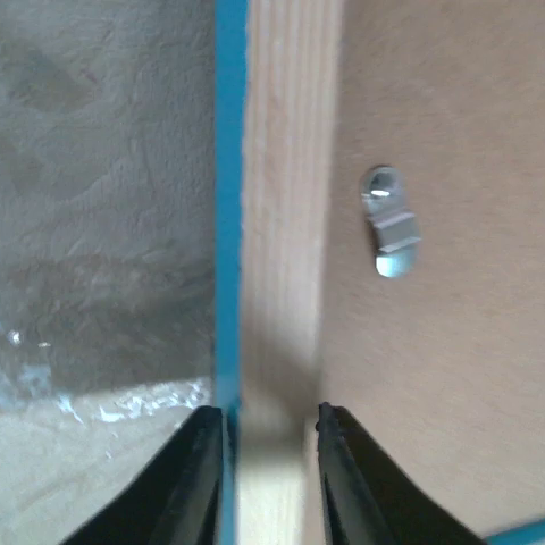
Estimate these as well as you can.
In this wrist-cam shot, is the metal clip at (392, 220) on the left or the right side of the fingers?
The metal clip at (392, 220)? right.
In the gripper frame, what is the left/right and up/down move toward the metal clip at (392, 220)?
It's 25 mm right and 41 mm up.
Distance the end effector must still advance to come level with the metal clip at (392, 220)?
Looks like 19 mm.
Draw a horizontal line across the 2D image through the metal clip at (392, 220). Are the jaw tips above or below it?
The jaw tips appear below the metal clip at (392, 220) in the 2D image.
